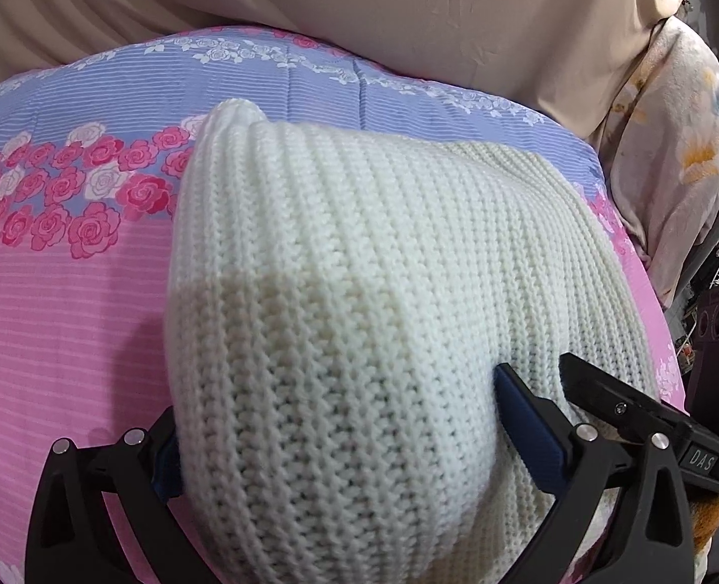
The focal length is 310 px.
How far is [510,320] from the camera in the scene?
116 millimetres

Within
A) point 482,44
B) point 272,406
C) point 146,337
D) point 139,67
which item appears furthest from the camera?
point 482,44

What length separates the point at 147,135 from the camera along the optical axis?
6.26 inches

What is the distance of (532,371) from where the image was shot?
0.11 meters

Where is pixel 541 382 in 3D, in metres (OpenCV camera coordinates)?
(0.077, 0.039, 0.112)

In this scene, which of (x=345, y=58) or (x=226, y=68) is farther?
(x=345, y=58)

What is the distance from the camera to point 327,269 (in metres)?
0.08

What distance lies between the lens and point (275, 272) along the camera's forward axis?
81mm

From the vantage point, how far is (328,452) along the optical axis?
0.07m

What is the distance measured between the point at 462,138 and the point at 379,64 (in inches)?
7.47

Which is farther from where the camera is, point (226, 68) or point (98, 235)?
point (226, 68)

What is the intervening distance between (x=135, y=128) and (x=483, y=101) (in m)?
0.40

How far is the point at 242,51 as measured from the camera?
232mm

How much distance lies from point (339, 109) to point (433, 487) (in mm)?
277

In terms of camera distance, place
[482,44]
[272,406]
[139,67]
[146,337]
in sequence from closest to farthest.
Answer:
[272,406], [146,337], [139,67], [482,44]

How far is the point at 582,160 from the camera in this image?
376mm

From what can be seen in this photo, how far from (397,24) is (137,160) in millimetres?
351

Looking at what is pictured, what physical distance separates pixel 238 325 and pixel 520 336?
0.11 m

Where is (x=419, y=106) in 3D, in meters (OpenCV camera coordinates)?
(0.065, -0.196, 0.282)

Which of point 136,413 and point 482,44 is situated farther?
point 482,44

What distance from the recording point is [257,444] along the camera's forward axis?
0.07m

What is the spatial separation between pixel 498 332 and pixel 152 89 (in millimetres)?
302

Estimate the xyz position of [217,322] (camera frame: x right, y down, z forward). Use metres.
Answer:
(-0.038, 0.009, 0.078)
